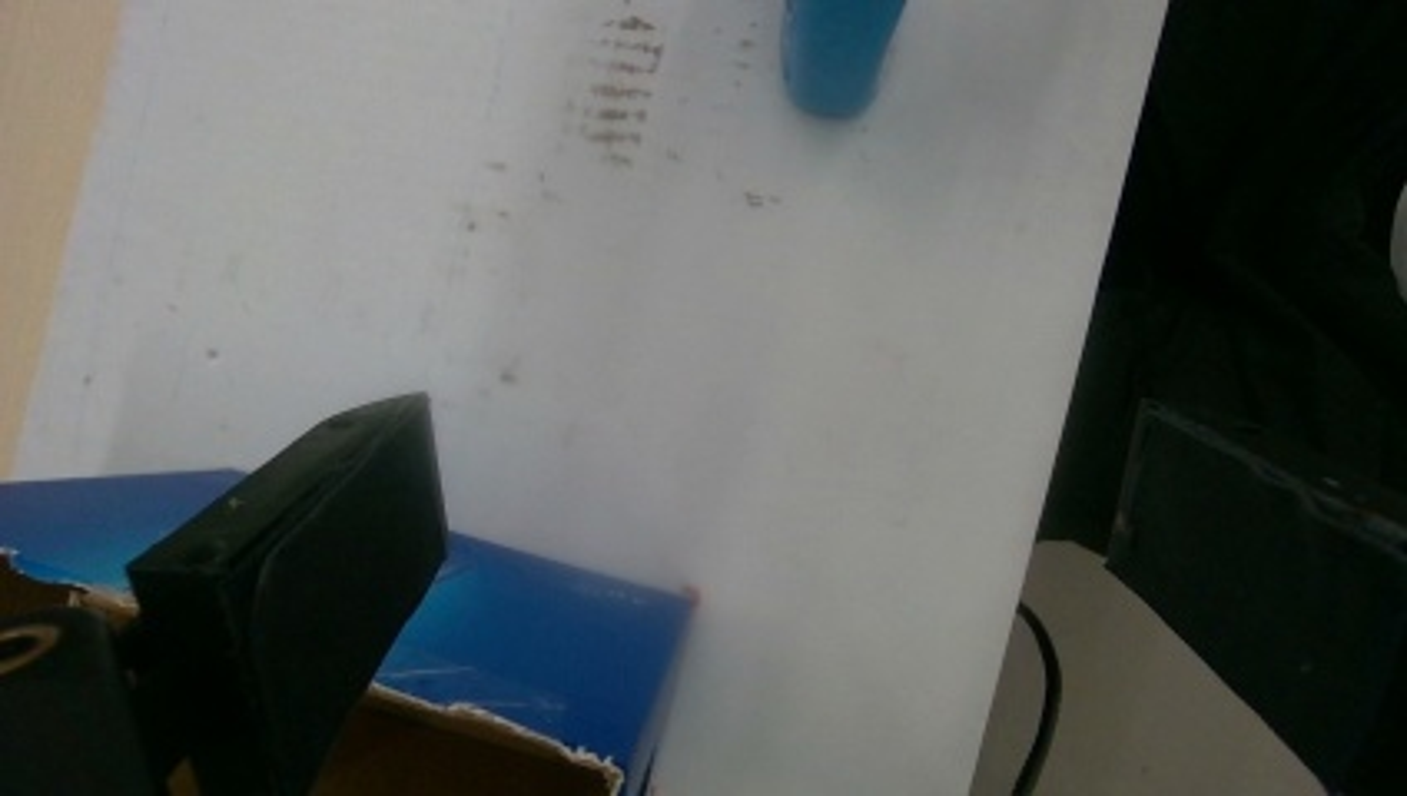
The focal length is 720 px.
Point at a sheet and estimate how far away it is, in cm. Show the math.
Pixel: (831, 412)
Edge pixels: (83, 191), (1055, 434)
Size in pixels = √((1055 − 83)² + (434 − 191)²) = 1002 px
True size ≈ 49.5 cm
Distance = focal length × true size / size in pixels = 720 × 49.5 / 1002 = 35.6 cm
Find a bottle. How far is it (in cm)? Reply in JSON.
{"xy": [847, 51], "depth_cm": 27.3}
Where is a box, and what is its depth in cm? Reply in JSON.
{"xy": [535, 641], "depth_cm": 24.1}
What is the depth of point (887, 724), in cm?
32.9
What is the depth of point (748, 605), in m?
0.335
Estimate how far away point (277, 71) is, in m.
0.360
